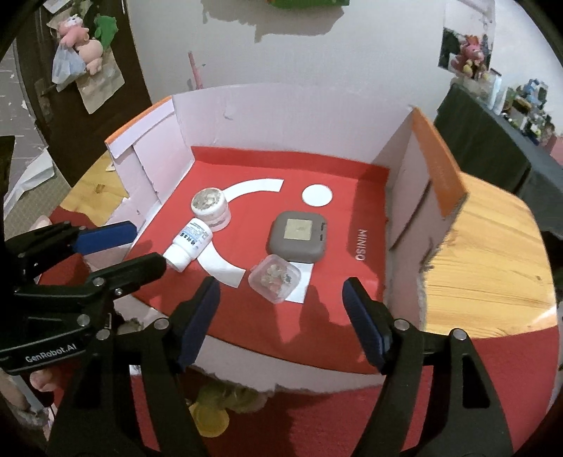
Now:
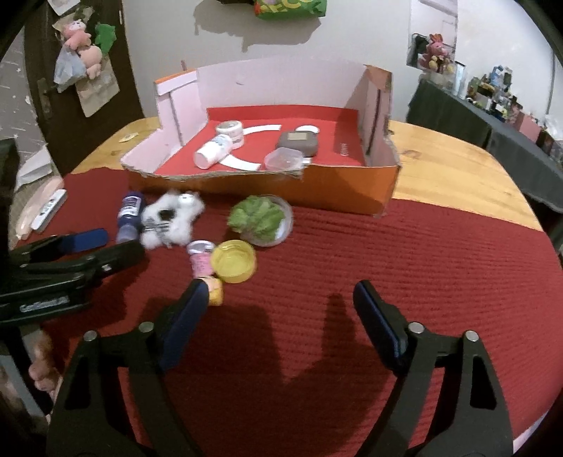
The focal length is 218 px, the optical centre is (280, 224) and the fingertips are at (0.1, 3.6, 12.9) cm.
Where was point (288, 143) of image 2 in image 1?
[283, 246]
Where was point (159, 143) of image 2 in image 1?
[129, 213]
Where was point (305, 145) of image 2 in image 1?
[306, 251]
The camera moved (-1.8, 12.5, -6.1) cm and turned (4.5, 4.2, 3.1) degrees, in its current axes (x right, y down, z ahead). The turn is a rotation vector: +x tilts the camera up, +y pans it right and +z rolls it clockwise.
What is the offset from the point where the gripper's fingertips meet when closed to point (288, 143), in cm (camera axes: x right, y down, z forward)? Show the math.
Match in image 1: (283, 246)
Lens distortion: small
With the camera's turn undone = (283, 246) rotated by (-4.5, -4.2, -3.1) degrees = (269, 264)
Parallax in y = 264 − 143 = 121 px
Pixels from centre = 264 − 224 = 40 px
Depth = (focal length × move down − pixels from centre × move ahead) ÷ parallax = (218 × 12.5 − 40 × (-6.1)) ÷ 121 = (2725 − (-244)) ÷ 121 = 2969 ÷ 121 = 24.5 cm
Right of the camera ≈ 1.0 cm
Down from the camera ≈ -9.5 cm
From the fingertips = (right, down, depth) − fingertips = (1.0, -9.5, 24.5) − (0.1, 3.6, 12.9) = (0.9, -13.1, 11.6) cm
Is that point where the fingertips would close? no
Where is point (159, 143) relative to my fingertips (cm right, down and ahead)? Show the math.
Match in image 1: (129, 213)
Lens distortion: too large to triangulate
Depth by eye ≈ 24.7 cm
Right of the camera ≈ -16.4 cm
Down from the camera ≈ -10.9 cm
From the fingertips = (right, down, depth) − fingertips = (-16.4, -10.9, 24.7) − (0.1, 3.6, 12.9) = (-16.5, -14.5, 11.8) cm
Is that point where the fingertips would close? no
